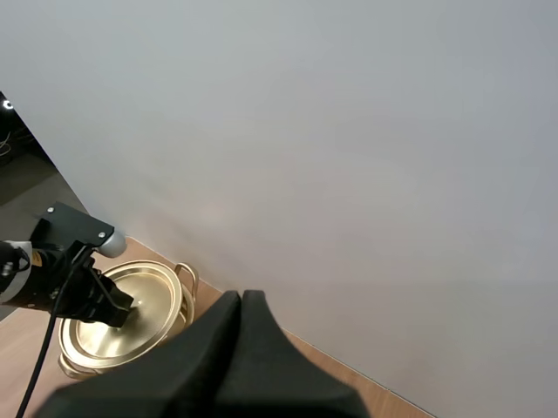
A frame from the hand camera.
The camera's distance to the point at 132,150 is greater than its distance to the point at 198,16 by 0.201 m.
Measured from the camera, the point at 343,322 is 0.431 m away.
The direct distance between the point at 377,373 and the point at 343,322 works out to 0.108 m.
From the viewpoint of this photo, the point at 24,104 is 0.571 m away.
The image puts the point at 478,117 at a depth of 0.187 m.
